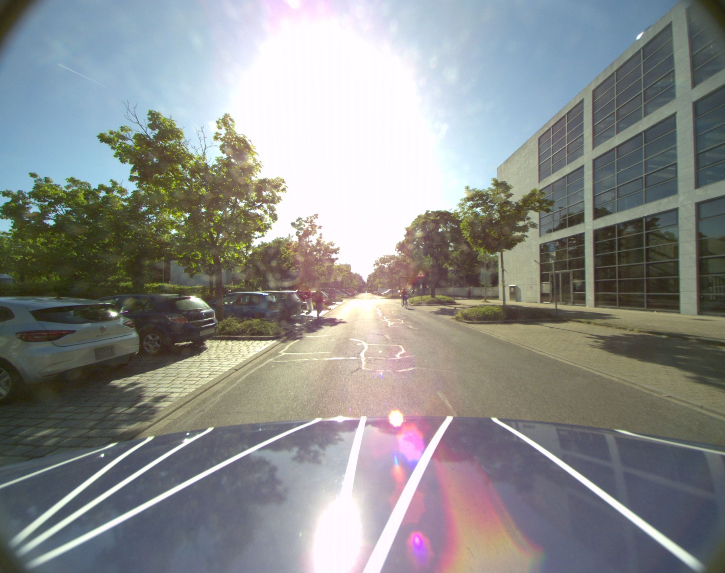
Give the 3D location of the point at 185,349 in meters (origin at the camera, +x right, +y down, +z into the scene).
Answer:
(-5.09, 1.72, 7.25)

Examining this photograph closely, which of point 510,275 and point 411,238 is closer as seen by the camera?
point 411,238

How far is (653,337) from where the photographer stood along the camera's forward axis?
789 cm

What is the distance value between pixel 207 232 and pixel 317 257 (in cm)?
1303

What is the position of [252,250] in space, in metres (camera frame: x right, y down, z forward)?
(-15.06, -5.30, 34.58)

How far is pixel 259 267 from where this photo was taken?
98.6 ft

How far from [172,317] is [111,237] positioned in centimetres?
1441

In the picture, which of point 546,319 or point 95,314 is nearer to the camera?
point 95,314

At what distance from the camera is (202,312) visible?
276 inches

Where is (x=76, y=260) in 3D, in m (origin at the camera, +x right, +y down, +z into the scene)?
(-30.04, -2.97, 26.62)

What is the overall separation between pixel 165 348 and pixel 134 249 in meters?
12.4

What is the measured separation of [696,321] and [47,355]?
2028 cm

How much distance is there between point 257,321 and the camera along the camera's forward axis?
10277 mm

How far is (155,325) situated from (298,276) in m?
40.6

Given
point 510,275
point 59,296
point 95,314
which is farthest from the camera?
point 510,275

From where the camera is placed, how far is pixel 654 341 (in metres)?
7.64

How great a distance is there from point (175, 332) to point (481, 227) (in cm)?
1291

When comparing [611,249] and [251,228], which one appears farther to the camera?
[611,249]

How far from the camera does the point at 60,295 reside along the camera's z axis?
1074 centimetres

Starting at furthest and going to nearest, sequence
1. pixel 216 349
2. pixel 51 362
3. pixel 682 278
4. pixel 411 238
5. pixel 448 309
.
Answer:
1. pixel 411 238
2. pixel 448 309
3. pixel 682 278
4. pixel 216 349
5. pixel 51 362

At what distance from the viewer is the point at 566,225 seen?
25870 millimetres

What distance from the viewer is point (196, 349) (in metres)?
7.30

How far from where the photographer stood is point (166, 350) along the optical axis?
587 centimetres
